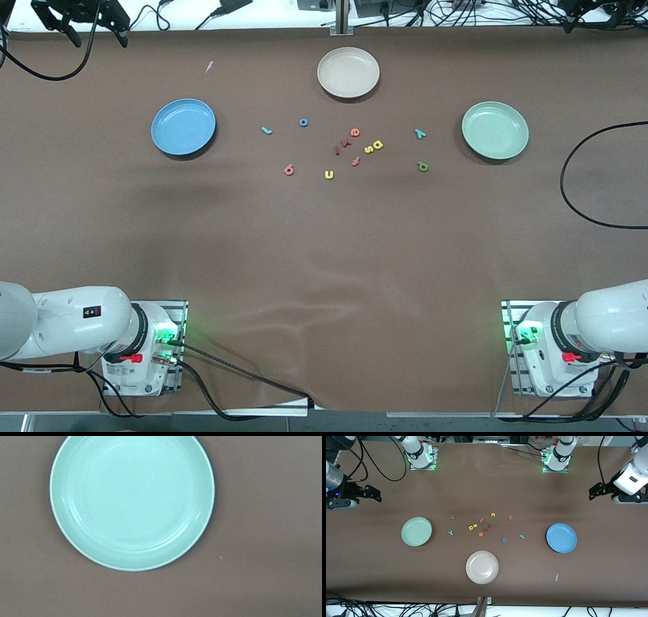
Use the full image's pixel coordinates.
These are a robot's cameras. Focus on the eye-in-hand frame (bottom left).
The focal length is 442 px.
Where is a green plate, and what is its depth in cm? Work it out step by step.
Position in the image: (131, 490)
Opposite edges: (49, 489), (215, 489)
Span in pixels = 215 − 49 = 166 px
Physical span ≈ 20.1 cm
Distance = focal length × physical span / span in pixels = 442 × 20.1 / 166 = 53.5 cm
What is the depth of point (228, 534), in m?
0.57
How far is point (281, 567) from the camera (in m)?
0.57
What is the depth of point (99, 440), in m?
0.53
